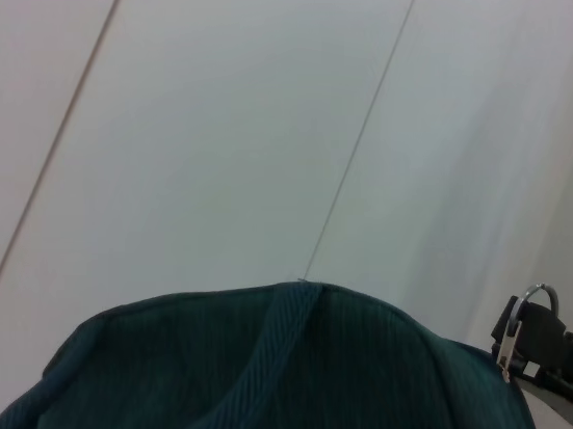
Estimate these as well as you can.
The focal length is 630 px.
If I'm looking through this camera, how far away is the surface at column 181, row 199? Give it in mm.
approximately 525 millimeters
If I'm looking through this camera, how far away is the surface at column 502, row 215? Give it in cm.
approximately 117.7 centimeters
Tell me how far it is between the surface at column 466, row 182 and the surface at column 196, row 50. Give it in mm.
approximately 616 millimeters
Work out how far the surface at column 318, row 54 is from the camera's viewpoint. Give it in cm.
approximately 61.3 centimeters
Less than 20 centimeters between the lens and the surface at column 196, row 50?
no
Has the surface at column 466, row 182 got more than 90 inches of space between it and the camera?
no
